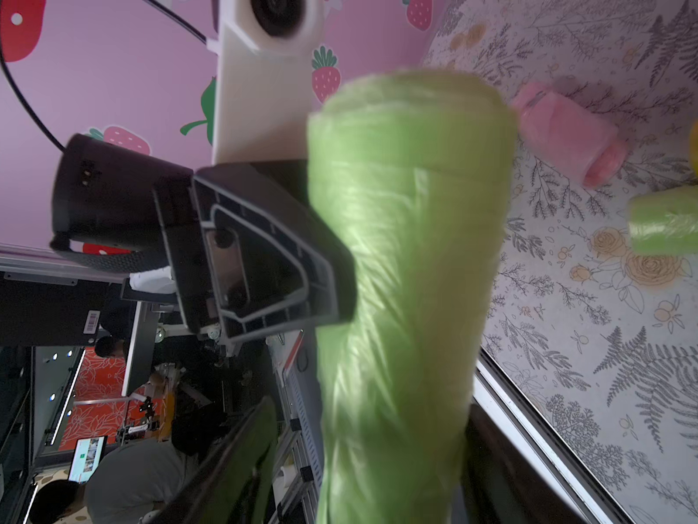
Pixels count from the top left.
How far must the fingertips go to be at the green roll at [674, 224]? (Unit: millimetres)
301
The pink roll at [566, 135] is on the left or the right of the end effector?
right
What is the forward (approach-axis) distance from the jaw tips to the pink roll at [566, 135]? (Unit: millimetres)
260
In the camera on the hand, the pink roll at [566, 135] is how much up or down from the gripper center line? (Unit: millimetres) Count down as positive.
-57
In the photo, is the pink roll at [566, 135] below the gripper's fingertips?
no
